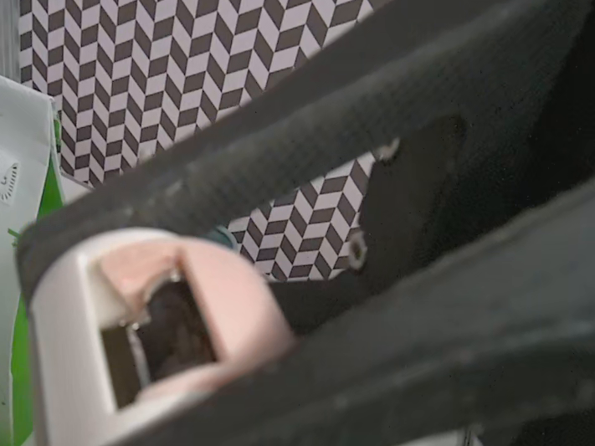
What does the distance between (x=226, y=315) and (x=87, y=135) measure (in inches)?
30.14

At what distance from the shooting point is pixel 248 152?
72 mm

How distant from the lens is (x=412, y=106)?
0.264ft

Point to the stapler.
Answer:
[120,344]

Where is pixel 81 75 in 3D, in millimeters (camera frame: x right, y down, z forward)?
(-278, -174, 732)

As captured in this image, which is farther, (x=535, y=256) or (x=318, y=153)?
(x=318, y=153)

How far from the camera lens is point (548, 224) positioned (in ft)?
0.18

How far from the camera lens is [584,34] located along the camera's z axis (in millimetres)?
89

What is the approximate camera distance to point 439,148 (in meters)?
0.09

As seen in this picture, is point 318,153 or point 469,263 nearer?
point 469,263

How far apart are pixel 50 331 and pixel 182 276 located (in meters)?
0.02

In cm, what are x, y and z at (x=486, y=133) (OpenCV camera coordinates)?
(2.5, -1.1, 8.9)

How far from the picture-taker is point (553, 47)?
0.286ft

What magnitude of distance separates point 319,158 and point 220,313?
26 mm

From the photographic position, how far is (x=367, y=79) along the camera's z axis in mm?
77

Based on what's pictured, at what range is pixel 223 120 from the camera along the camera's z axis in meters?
0.07
